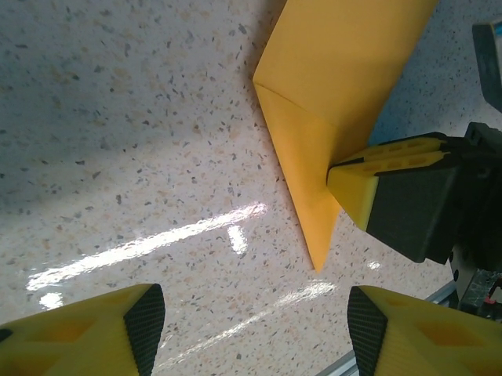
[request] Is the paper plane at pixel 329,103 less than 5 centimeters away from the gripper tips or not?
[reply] no
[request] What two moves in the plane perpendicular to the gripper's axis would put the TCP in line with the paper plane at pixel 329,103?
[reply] right: 4.2 centimeters, up: 3.6 centimeters
